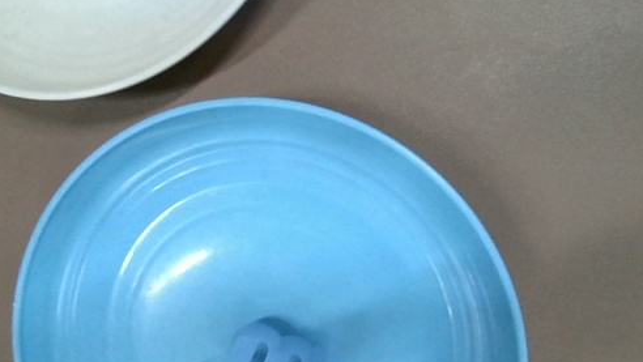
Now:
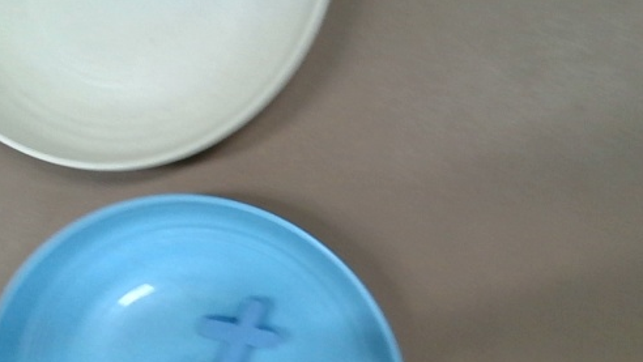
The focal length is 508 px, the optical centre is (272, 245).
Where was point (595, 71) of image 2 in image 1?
out of view
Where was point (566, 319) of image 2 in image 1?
out of view
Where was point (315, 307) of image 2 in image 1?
[385, 220]
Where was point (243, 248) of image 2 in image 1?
[283, 162]
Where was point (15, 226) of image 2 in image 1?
[28, 189]
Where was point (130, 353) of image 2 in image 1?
[175, 312]
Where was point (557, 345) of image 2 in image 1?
out of view
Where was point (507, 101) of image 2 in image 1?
out of view
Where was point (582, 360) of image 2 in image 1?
out of view
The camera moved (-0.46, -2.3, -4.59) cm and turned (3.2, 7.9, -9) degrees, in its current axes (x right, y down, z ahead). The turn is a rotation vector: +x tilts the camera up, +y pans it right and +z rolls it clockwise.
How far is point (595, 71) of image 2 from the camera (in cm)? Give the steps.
Same point in image 1: out of view, so can't triangulate
Depth ≈ 22.8 cm
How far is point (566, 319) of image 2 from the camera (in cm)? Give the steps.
Same point in image 1: out of view, so can't triangulate
Depth ≈ 23.8 cm
